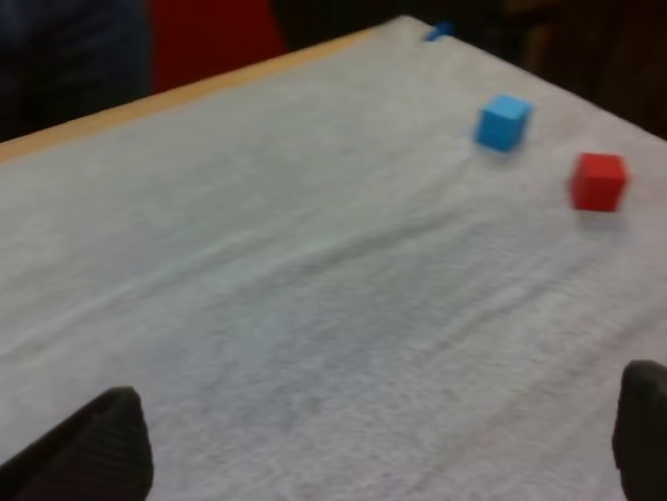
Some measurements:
- For someone standing behind the camera and looking the same way, is the blue cube located at (505, 115) to their right or left?
(1) left
(2) right
- (2) right
- In a selfie-style mirrored version of this photo, is the blue cube located at (505, 115) on the left side?
(1) no
(2) yes
- (2) yes
